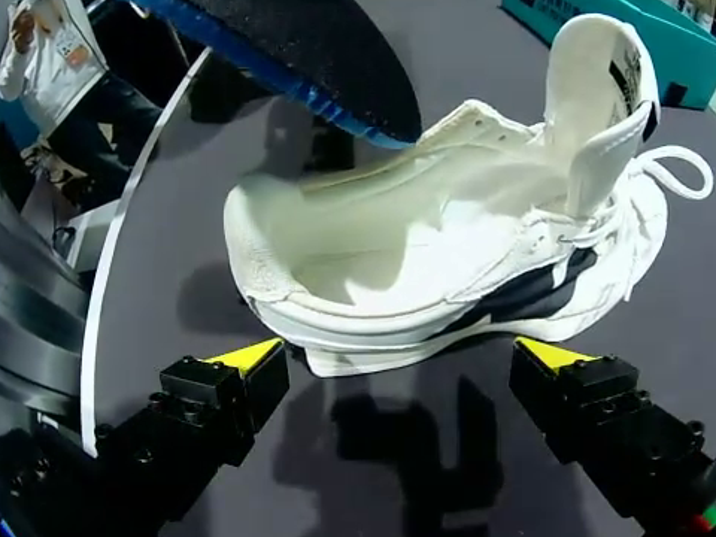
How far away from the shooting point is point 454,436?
16.6cm

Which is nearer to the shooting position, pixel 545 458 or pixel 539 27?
pixel 545 458

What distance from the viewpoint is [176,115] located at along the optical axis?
15.33 inches

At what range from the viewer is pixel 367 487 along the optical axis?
160 millimetres

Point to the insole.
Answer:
(266,23)

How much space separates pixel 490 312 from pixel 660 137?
36.9 centimetres

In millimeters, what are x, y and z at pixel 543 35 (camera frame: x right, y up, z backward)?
(292, 373, -339)

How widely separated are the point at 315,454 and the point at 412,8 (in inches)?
26.92

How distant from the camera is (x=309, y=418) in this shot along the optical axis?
0.608 feet

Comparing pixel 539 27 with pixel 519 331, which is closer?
pixel 519 331

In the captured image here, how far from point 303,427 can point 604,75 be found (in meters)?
0.239

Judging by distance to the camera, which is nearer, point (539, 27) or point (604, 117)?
point (604, 117)

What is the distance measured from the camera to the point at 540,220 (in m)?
0.092

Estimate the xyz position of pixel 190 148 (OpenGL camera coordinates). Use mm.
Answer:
(-214, 141, -334)

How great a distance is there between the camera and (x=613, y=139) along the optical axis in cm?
5.8

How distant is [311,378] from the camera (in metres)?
0.197

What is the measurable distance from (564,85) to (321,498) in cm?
25.5

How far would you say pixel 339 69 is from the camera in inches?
2.66

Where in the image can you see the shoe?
(437, 248)
